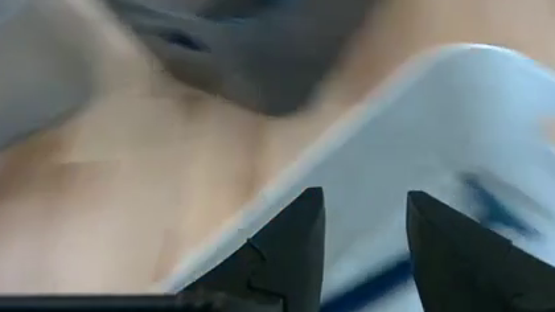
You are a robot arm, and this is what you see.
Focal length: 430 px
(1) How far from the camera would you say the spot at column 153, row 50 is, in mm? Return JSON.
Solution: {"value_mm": 263}
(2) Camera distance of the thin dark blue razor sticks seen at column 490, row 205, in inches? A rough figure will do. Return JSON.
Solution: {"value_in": 7}
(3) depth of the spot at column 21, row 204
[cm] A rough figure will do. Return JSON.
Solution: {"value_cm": 27}
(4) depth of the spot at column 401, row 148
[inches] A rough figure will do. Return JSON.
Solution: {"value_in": 7}
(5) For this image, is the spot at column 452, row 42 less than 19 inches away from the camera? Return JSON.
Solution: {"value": true}
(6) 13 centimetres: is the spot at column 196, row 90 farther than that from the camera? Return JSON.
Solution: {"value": true}
